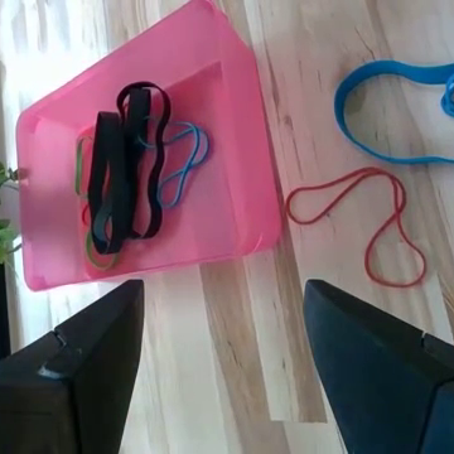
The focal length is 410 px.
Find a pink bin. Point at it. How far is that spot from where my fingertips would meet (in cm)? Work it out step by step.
Where the fingertips would meet: at (233, 301), depth ≈ 11.0 cm
Pink bin: at (191, 56), depth ≈ 34.2 cm
Forward = object depth − fingertip depth = 34.2 − 11.0 = 23.2 cm
Right of the fingertips ≈ -1.4 cm
Down from the fingertips ≈ -16.6 cm
Straight-line distance = √(forward² + right² + down²) = √(23.2² + (-1.4)² + (-16.6)²) = 28.6 cm
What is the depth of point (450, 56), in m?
0.248
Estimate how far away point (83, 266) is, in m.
0.442
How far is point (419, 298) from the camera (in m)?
0.250
